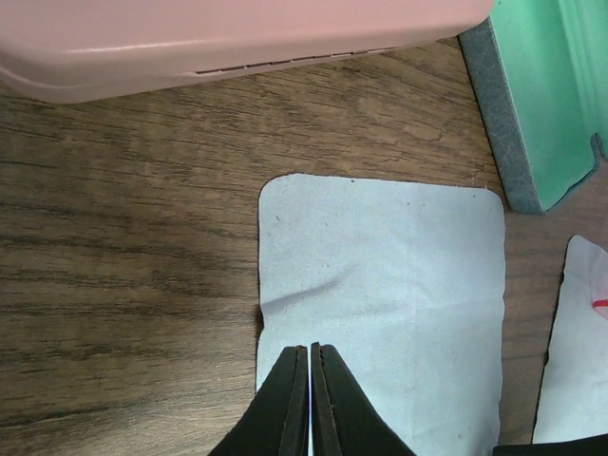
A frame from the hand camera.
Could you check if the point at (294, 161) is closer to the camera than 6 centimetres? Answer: No
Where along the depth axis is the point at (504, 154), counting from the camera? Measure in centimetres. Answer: 18 centimetres
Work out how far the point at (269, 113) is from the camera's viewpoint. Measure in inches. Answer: 5 inches
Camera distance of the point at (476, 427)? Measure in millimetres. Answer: 184 millimetres
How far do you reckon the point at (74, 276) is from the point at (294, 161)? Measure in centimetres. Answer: 8 centimetres
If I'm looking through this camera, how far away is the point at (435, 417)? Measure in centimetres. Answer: 17 centimetres
